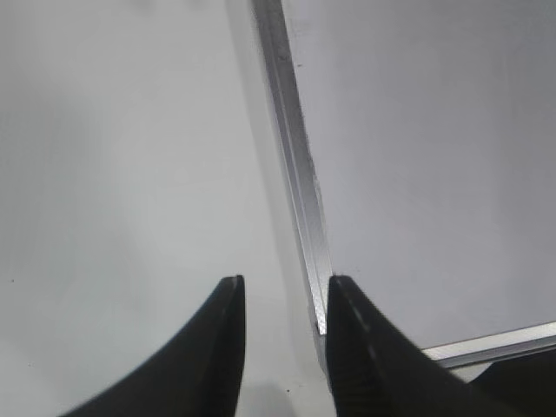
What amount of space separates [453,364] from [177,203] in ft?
0.731

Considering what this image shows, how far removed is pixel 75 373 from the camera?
0.295 metres

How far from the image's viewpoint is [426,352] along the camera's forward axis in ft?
0.999

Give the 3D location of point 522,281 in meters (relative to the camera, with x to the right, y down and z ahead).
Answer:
(0.170, 0.060, 0.300)

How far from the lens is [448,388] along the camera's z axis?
69mm

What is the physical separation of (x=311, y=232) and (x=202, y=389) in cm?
22.1

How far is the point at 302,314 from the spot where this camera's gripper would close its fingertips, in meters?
0.184

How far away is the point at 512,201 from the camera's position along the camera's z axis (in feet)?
0.949

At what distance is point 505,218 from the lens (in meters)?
0.291

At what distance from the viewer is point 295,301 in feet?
0.969

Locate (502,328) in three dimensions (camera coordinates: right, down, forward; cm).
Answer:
(15.8, 9.5, 30.5)

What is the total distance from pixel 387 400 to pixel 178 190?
23.1 cm

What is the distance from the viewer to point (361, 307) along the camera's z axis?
9.7 centimetres

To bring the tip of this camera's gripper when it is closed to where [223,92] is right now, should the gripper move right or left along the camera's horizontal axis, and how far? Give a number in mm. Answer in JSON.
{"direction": "left", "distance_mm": 37}

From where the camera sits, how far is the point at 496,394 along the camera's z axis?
12.40 inches

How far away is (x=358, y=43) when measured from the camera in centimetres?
26.5

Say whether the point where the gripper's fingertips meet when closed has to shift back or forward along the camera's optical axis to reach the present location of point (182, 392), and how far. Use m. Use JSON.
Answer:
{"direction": "back", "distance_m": 0.053}

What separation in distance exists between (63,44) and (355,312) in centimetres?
24.9

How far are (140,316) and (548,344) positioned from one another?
0.287m

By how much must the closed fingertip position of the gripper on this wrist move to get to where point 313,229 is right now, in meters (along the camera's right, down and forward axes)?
(0.021, -0.012, 0.166)

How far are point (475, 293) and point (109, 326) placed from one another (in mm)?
252

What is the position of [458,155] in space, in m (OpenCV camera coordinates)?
(0.118, -0.026, 0.282)
